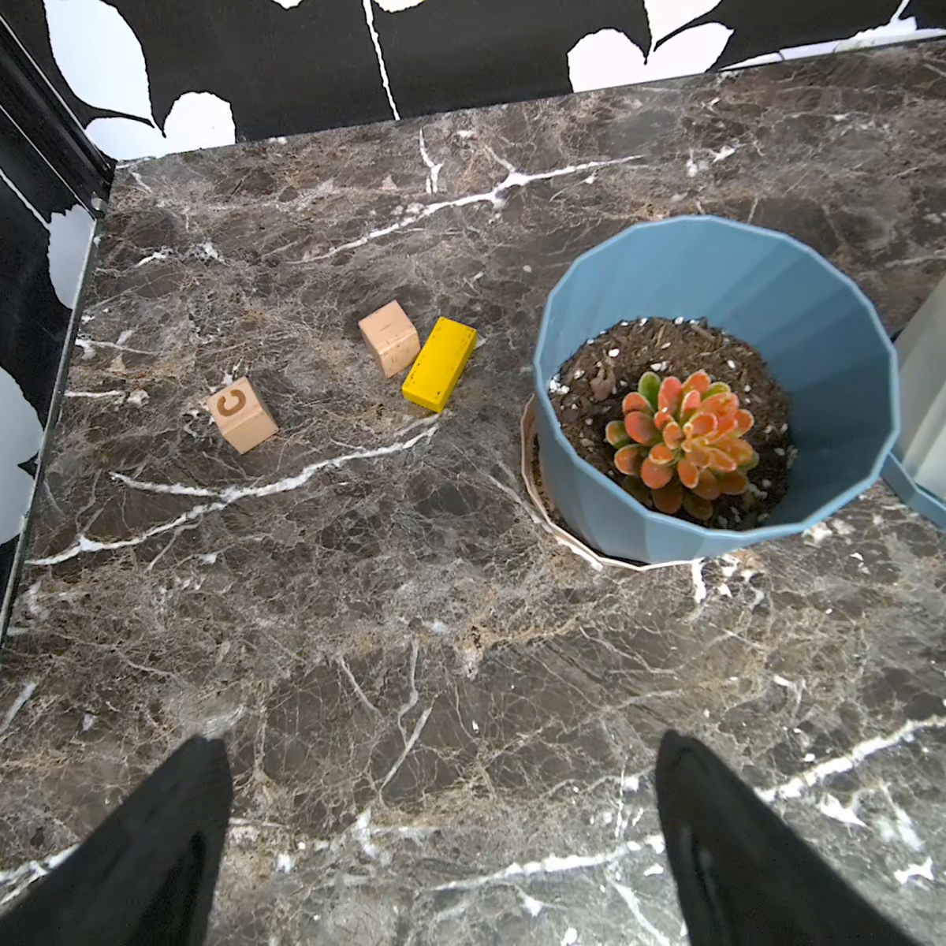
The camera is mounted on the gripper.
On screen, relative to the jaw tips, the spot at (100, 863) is lower.
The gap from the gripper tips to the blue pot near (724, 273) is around 25 centimeters.
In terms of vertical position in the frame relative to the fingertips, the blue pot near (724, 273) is further up.
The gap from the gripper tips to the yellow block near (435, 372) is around 28 centimeters.
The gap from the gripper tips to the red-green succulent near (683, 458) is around 18 centimeters.
